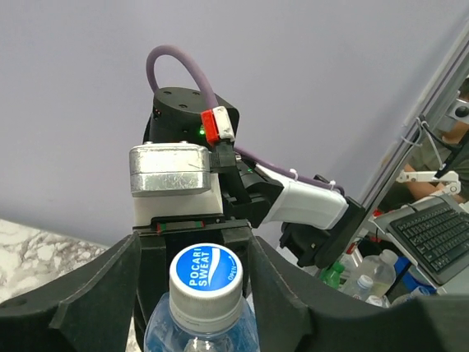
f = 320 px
Two claims: the blue-and-white cap seen at 206,300 is to the left of the bottle seen at 378,267, or the blue-and-white cap seen at 206,300 is to the right of the bottle seen at 378,267, from the camera's view. Which direction appears in the false claim: right or left?

right

Which side of the bottle seen at 378,267, left or right in the camera view, faces away from the blue-and-white cap seen at 206,300?

right

